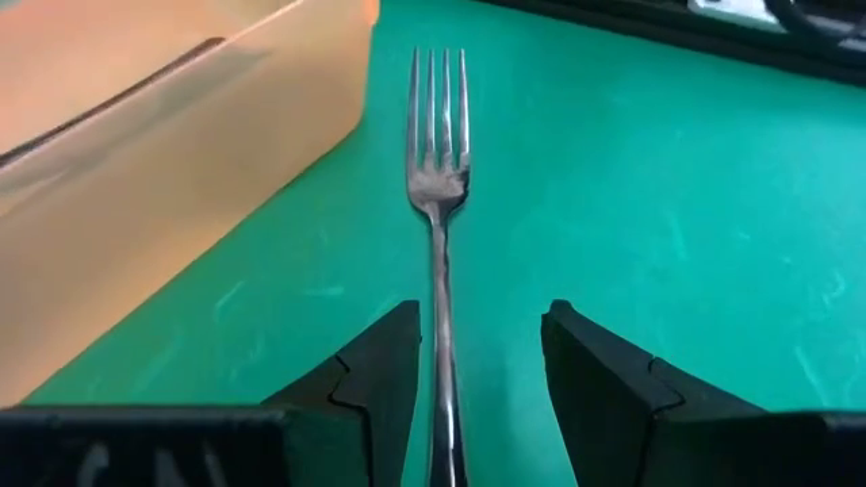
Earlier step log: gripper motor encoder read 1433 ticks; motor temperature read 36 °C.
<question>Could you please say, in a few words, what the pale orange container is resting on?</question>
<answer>The green surface</answer>
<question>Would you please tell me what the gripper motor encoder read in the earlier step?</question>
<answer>The gripper motor encoder read 1433 ticks.</answer>
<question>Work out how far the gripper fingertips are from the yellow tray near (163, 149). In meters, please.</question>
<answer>0.094 m.</answer>
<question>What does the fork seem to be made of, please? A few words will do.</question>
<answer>Shiny metal</answer>
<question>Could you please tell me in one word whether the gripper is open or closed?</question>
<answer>Open</answer>
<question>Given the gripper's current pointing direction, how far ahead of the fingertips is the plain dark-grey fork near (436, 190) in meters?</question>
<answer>0.070 m.</answer>
